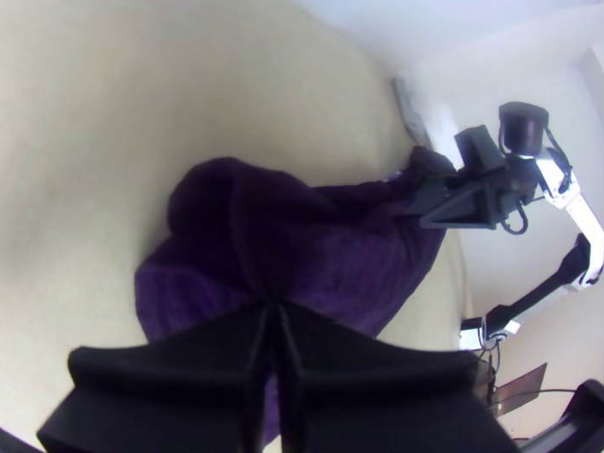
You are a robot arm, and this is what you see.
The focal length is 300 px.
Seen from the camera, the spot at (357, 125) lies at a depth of 356 mm.
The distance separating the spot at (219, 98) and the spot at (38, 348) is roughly 174 mm.
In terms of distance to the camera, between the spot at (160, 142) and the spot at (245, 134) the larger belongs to the spot at (245, 134).
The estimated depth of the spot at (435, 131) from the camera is 619 mm.
